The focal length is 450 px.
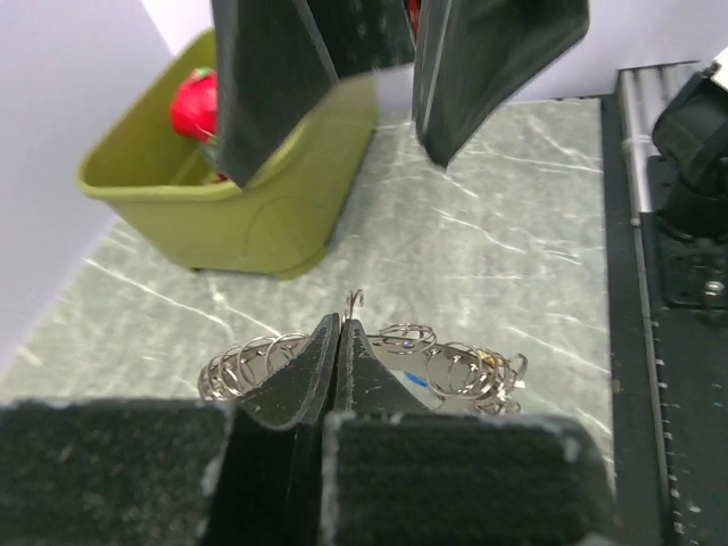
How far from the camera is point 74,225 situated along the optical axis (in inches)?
25.96

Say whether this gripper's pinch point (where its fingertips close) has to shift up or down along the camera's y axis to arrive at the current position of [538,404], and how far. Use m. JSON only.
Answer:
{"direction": "down", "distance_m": 0.092}

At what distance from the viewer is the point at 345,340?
121 millimetres

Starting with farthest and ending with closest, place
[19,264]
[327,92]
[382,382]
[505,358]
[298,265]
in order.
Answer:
[19,264]
[298,265]
[505,358]
[327,92]
[382,382]

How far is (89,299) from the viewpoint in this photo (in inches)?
24.29

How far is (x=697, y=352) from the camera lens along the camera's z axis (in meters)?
0.368

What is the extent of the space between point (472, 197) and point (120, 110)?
57.0cm

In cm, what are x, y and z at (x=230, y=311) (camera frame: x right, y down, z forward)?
(-15.9, 4.2, 53.6)

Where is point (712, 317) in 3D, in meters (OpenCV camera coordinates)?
(0.302, 0.036, 0.380)

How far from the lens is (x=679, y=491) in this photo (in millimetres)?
317

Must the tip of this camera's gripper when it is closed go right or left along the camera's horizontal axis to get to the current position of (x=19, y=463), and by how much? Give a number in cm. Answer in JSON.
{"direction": "left", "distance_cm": 1.8}

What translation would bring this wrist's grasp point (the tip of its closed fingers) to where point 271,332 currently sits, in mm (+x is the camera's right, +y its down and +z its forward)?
(-96, 46, 350)

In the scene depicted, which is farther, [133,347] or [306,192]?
[133,347]

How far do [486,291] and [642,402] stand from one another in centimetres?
16.6

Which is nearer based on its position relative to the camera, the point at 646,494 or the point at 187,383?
the point at 646,494

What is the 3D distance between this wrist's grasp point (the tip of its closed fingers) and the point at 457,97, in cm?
8.0

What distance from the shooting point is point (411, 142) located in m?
0.642

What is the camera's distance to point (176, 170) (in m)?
0.621

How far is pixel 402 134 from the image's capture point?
65.9 centimetres

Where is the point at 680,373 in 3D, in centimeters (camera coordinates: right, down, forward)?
(26.2, 8.1, 36.3)

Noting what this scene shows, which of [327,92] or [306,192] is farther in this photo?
[306,192]

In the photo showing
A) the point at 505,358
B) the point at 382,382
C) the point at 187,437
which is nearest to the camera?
the point at 187,437

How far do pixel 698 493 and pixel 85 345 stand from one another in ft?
2.122

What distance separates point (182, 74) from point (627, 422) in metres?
0.670

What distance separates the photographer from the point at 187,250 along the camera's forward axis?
1.702 ft

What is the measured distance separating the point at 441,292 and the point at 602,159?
26.5 centimetres

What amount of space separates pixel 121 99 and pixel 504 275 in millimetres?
649
